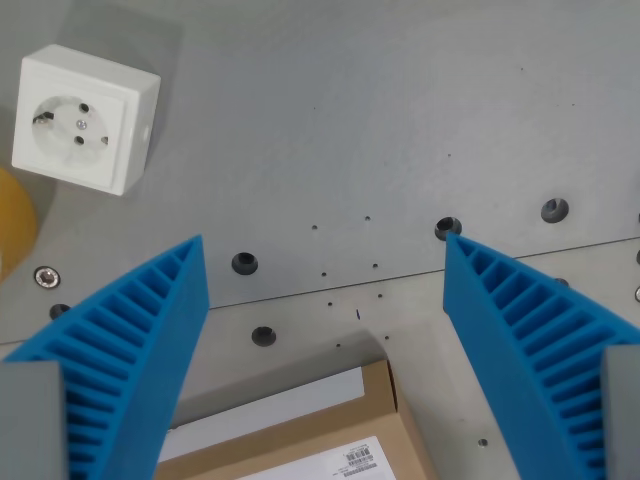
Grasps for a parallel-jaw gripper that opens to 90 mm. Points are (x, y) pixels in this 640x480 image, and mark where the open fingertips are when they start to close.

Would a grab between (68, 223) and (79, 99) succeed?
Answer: No

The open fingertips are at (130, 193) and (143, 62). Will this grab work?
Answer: Yes

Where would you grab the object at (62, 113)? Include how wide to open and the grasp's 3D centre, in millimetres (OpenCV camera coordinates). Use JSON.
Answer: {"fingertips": [[15, 96], [164, 140]], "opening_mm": 85, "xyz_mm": [-134, -74, 351]}

